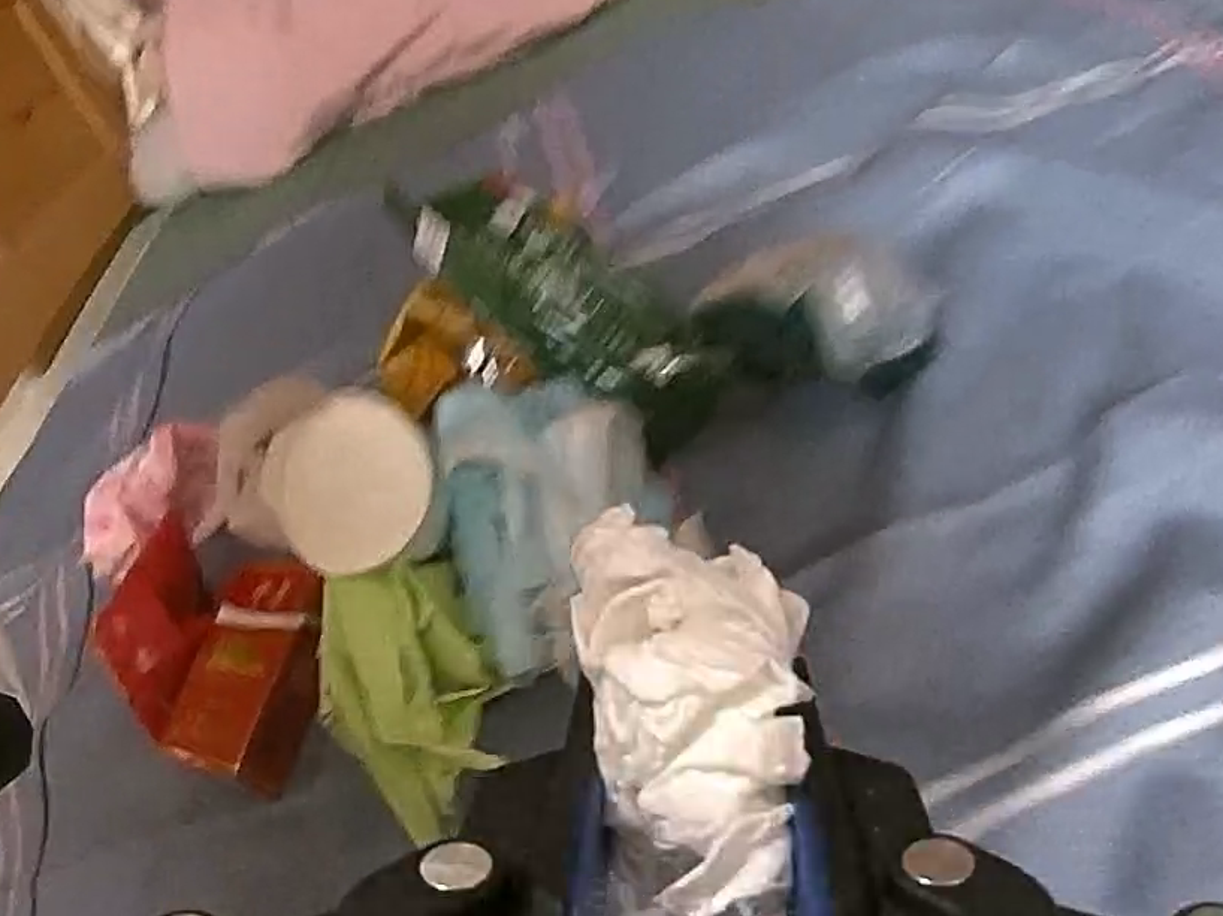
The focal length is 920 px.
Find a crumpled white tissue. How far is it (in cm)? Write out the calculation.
Location: (692, 685)
Edges: (593, 727), (806, 687)
Size in the image = sqrt((806 - 593)^2 + (727 - 687)^2) = 217 px
Actual size ≈ 2.6 cm
Distance = focal length * actual size / size in the image = 920 * 2.6 / 217 = 11.0 cm
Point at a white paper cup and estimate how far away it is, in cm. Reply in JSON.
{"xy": [349, 483], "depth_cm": 25.6}
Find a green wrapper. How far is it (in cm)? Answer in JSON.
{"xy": [550, 296], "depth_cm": 30.8}
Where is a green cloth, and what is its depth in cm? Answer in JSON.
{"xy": [401, 670], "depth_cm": 24.9}
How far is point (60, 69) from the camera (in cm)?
80.6
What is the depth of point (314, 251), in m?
0.600
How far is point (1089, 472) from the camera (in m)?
0.259
